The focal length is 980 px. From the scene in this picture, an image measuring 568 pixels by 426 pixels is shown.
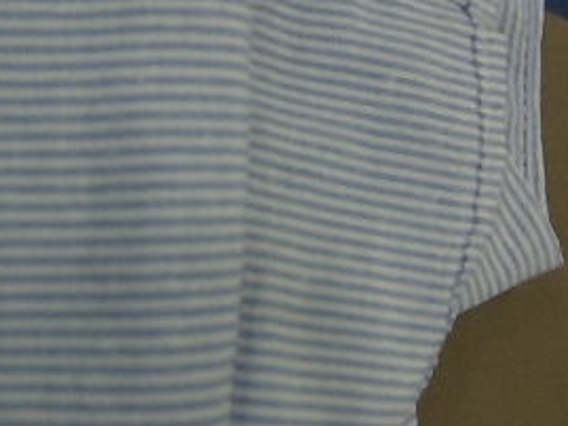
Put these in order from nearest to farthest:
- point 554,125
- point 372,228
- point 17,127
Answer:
point 17,127 → point 372,228 → point 554,125

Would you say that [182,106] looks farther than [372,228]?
No

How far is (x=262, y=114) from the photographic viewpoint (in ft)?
0.560

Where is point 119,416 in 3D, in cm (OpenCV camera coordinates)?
(-2.5, 3.0, 14.8)

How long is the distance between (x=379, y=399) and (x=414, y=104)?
0.178 feet

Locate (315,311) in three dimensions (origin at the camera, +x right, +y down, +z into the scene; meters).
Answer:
(0.005, 0.017, 0.172)

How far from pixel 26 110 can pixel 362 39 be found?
0.068 metres

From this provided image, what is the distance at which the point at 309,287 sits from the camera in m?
0.172

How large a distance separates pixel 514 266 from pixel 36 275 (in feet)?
0.335

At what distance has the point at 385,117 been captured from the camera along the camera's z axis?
0.185 meters

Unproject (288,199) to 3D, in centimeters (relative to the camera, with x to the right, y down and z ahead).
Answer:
(0.1, -0.2, 17.1)

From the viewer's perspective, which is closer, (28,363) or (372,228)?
(28,363)

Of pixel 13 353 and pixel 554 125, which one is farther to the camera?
pixel 554 125

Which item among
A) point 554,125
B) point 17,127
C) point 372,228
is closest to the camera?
point 17,127

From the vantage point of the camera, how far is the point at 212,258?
15.1cm

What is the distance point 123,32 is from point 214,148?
2.3cm

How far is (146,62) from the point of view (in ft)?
0.484

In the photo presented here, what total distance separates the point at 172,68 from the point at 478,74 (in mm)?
74

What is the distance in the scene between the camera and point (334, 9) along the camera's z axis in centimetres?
18.1

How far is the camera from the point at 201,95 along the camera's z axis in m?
0.150

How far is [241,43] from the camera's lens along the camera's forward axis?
15.4 cm

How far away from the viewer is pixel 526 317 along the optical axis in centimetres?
22.0
